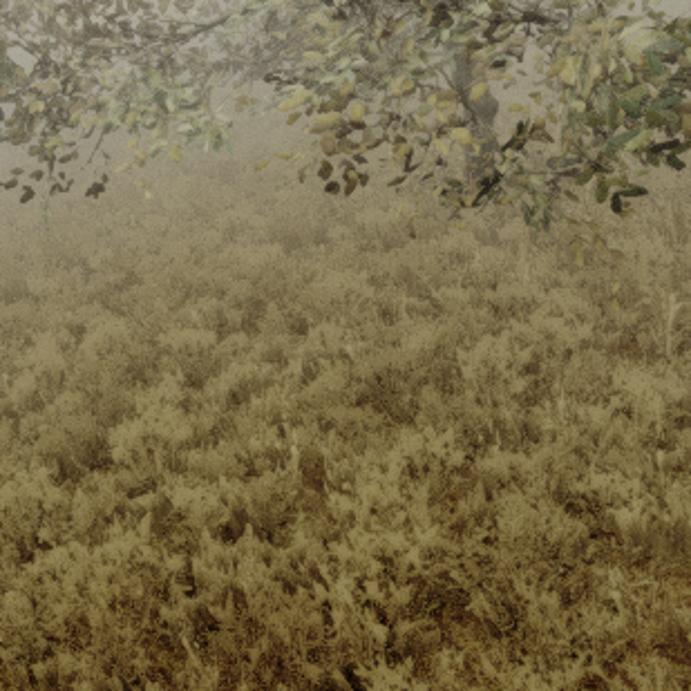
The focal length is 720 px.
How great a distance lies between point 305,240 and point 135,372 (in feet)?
12.8

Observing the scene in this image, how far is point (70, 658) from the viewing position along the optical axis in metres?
4.39

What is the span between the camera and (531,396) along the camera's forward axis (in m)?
6.71

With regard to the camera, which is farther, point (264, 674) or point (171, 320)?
point (171, 320)

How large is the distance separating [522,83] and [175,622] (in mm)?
16213

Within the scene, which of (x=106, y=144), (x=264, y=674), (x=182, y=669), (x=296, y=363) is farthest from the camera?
(x=106, y=144)

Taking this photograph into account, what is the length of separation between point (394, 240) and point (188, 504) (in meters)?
5.67

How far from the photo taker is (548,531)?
4.75 m

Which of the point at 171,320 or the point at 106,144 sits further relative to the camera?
the point at 106,144

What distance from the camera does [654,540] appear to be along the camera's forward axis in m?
5.04

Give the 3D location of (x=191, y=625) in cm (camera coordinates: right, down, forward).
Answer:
(-100, 170, 467)

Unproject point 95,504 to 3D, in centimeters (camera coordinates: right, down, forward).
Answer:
(-195, 121, 550)

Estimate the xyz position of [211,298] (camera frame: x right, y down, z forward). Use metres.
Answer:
(-1.73, -0.61, 8.99)

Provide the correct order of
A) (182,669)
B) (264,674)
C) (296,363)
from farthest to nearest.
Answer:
(296,363)
(182,669)
(264,674)

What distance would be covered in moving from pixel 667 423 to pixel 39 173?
24.0ft

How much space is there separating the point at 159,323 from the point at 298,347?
1851 mm

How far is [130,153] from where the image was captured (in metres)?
19.0

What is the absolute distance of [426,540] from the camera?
460 cm

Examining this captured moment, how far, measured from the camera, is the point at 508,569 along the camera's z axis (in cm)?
463

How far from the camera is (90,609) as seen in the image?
4149 millimetres

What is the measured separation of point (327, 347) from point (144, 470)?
2.30 metres

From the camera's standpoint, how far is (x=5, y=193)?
17242 mm

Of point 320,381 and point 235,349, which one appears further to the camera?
point 235,349
